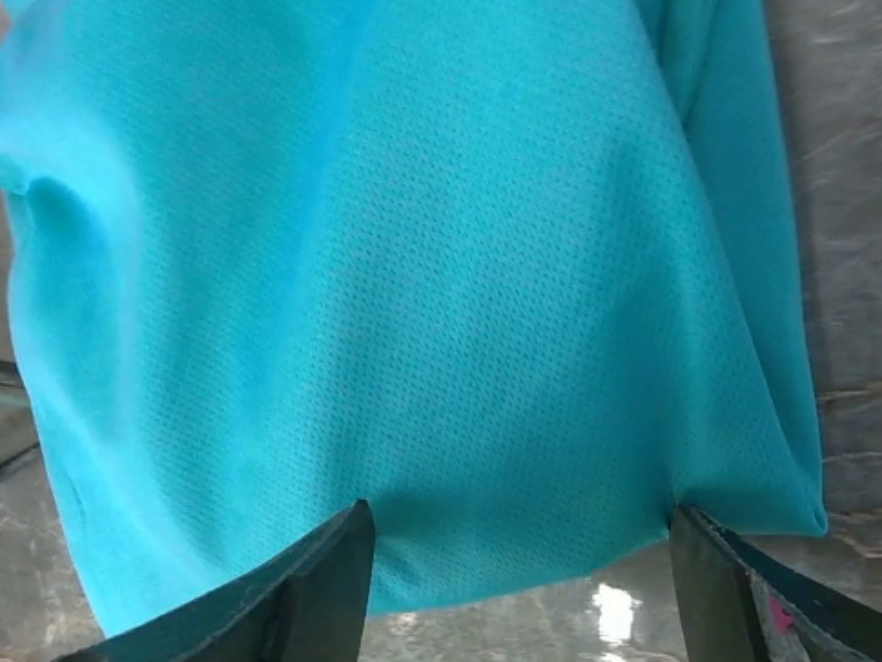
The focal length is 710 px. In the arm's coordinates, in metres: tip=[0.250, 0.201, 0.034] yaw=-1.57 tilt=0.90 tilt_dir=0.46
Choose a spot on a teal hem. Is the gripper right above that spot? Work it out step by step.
Teal hem: at (405, 314)
Spot straight below the gripper: (521, 524)
Offset right in the image: about -0.020 m
Offset up in the image: about 0.044 m
Image right, in the arm's axes = (cos(yaw), sin(yaw)) = (cos(-1.57), sin(-1.57)) = (0.001, -1.000)
Image up, in the arm's axes = (-sin(yaw), cos(yaw)) = (1.000, 0.001)
Move = offset right * image right + offset up * image up = -0.020 * (0.001, -1.000) + 0.044 * (1.000, 0.001) = (0.044, 0.020) m
Target = tip + move = (0.250, 0.201) + (0.044, 0.020) = (0.294, 0.221) m
Length of the move = sqrt(0.044^2 + 0.020^2) = 0.048 m
Lined up (within 0.02 m)? 0.048 >= 0.02, so no
